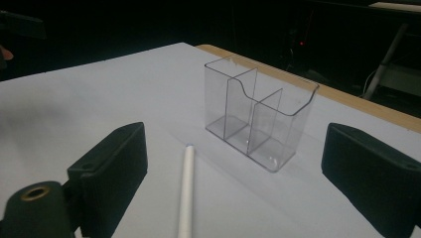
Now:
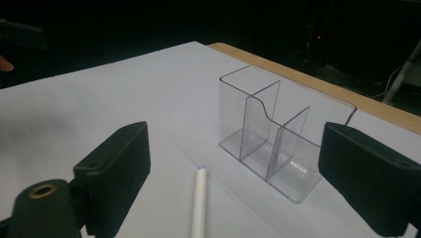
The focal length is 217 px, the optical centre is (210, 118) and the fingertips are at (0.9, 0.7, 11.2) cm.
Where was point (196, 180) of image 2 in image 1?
[184, 156]
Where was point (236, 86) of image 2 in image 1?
[219, 70]
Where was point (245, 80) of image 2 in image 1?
[227, 66]
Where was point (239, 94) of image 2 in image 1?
[222, 77]
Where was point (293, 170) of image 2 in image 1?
[271, 146]
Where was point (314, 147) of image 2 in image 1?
[287, 117]
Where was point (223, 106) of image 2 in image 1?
[208, 90]
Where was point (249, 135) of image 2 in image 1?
[232, 119]
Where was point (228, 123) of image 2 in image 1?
[213, 108]
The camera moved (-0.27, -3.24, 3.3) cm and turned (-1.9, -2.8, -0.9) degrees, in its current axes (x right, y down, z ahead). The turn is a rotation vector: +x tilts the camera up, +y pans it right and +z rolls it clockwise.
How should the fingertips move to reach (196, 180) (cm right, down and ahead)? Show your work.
Match in image 1: (184, 156)
Lens distortion: small
Without the rotation = (184, 156) rotated by (1.9, 2.8, 0.9) degrees = (194, 148)
Shift in y = 148 - 180 = -32 px
Pixels from centre = 148 - 118 = 30 px
Depth = (focal length * move down - pixels from centre * move ahead) / shift = (217 * (-3.24) - 30 * 3.3) / (-32) = (-703.08 - 99) / (-32) = -802.08 / (-32) = 25.1 cm
Right of the camera = (x - centre x) * depth / focal length = (196 - 210) * 25.1 / 217 = -1.6 cm
Down from the camera = (y - centre y) * depth / focal length = (180 - 118) * 25.1 / 217 = 7.2 cm
From the fingertips = (right, down, depth) - fingertips = (-1.6, 7.2, 25.1) - (0.9, 0.7, 11.2) = (-2.5, 6.5, 13.9) cm
Between the fingers? no
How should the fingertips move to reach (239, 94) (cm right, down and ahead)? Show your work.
Match in image 1: (222, 77)
Lens distortion: small
Without the rotation = (222, 77) rotated by (1.9, 2.8, 0.9) degrees = (234, 70)
Shift in y = 70 - 94 = -24 px
Pixels from centre = 70 - 118 = -48 px
Depth = (focal length * move down - pixels from centre * move ahead) / shift = (217 * (-3.24) - (-48) * 3.3) / (-24) = (-703.08 - (-158.4)) / (-24) = -544.68 / (-24) = 22.7 cm
Right of the camera = (x - centre x) * depth / focal length = (239 - 210) * 22.7 / 217 = 3.0 cm
Down from the camera = (y - centre y) * depth / focal length = (94 - 118) * 22.7 / 217 = -2.5 cm
From the fingertips = (right, down, depth) - fingertips = (3.0, -2.5, 22.7) - (0.9, 0.7, 11.2) = (2.1, -3.2, 11.5) cm
Between the fingers? no
